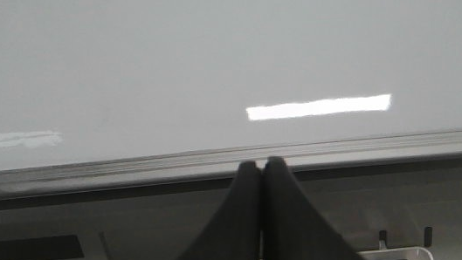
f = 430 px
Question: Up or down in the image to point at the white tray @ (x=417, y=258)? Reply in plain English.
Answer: Down, toward the white tray @ (x=417, y=258).

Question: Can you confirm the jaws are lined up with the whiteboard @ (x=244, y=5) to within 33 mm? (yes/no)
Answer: Yes

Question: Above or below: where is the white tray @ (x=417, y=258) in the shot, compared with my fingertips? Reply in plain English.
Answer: In the shot, the white tray @ (x=417, y=258) is below the fingertips.

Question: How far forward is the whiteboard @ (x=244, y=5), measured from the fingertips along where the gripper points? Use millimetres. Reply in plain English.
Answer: Around 228 mm forward.

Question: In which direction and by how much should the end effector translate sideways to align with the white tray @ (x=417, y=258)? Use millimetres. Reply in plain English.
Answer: Maybe 140 mm right.

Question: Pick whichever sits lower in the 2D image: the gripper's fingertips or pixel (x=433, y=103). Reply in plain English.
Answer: In the 2D image, the gripper's fingertips appear lower than pixel (x=433, y=103).

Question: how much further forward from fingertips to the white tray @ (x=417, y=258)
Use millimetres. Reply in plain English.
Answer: 202 mm in the pointing direction.

